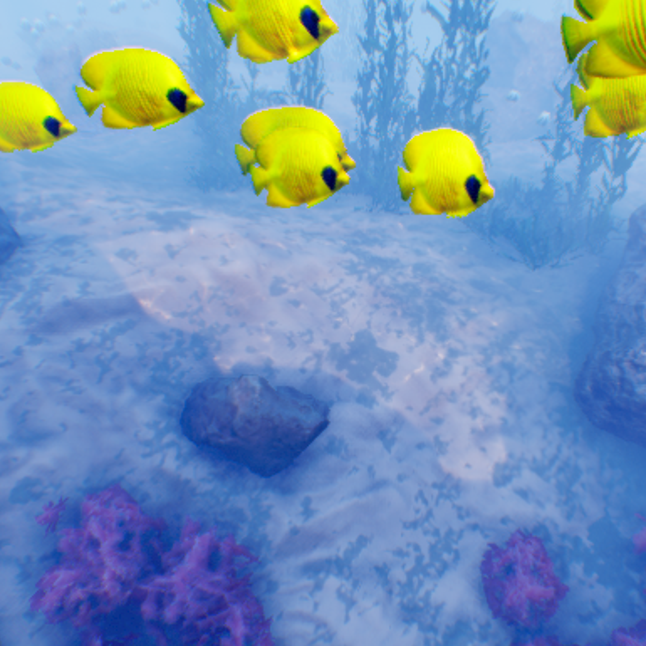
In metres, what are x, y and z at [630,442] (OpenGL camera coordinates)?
(6.01, -2.32, -9.79)

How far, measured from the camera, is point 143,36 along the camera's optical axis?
102 ft

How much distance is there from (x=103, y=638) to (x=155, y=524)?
1592 mm

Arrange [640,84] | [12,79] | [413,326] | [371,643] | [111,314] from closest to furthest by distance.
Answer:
[640,84] < [371,643] < [111,314] < [413,326] < [12,79]

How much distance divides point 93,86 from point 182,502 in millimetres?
7470

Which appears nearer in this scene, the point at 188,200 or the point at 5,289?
the point at 5,289

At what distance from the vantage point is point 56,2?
7444 cm

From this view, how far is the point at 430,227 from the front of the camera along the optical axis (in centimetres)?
1485

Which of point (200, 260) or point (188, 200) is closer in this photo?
point (200, 260)

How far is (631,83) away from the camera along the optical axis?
2.86 metres

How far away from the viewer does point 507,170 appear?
63.7 feet

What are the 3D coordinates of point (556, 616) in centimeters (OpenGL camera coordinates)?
(368, -462, -796)

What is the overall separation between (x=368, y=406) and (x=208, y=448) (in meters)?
2.88

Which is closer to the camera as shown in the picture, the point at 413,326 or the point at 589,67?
the point at 589,67

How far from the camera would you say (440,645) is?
24.5 feet

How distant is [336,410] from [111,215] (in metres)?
6.90

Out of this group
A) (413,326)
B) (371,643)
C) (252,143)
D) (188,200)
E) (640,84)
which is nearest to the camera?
(640,84)

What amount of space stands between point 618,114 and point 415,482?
23.9 ft

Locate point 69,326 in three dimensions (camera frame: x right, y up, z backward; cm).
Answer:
(-437, -7, -1003)

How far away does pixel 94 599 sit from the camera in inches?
302

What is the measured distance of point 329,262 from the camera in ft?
39.5

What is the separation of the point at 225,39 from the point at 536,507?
8.85 metres

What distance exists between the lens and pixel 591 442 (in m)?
9.82
